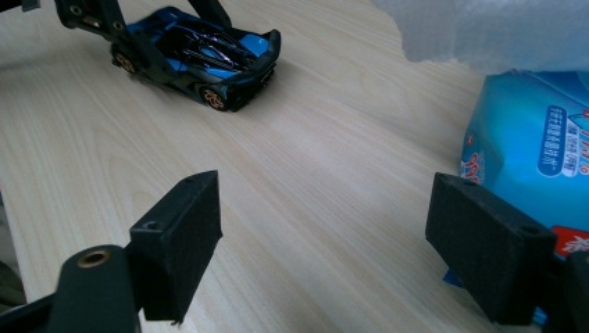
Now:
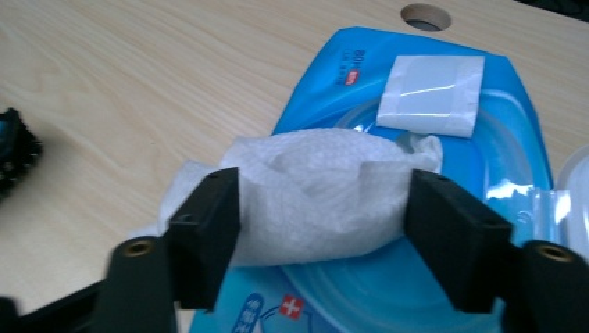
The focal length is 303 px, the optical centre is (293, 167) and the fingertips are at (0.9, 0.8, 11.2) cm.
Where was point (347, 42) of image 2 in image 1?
out of view
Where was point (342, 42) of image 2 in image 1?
out of view
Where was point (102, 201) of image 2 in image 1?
[329, 106]
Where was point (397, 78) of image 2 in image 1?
out of view
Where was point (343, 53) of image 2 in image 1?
out of view
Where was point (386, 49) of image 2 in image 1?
out of view
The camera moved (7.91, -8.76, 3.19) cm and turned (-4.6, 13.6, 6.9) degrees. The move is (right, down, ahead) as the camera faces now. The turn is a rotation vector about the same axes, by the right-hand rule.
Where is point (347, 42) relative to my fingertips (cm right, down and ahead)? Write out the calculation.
In image 1: out of view, so can't triangulate
Depth ≈ 16.7 cm
Right of the camera = (x − centre x) × depth ÷ focal length = (347 − 293) × 16.7 ÷ 303 = 3.0 cm
Down from the camera = (y − centre y) × depth ÷ focal length = (42 − 167) × 16.7 ÷ 303 = -6.9 cm
From the fingertips = (right, down, depth) − fingertips = (3.0, -6.9, 16.7) − (0.9, 0.8, 11.2) = (2.1, -7.7, 5.5) cm
If I closed now, would that point be between the fingertips? no
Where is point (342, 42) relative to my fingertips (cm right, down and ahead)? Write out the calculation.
In image 1: out of view, so can't triangulate
Depth ≈ 16.8 cm
Right of the camera = (x − centre x) × depth ÷ focal length = (342 − 293) × 16.8 ÷ 303 = 2.7 cm
Down from the camera = (y − centre y) × depth ÷ focal length = (42 − 167) × 16.8 ÷ 303 = -6.9 cm
From the fingertips = (right, down, depth) − fingertips = (2.7, -6.9, 16.8) − (0.9, 0.8, 11.2) = (1.8, -7.7, 5.6) cm
If I closed now, would that point be between the fingertips? no
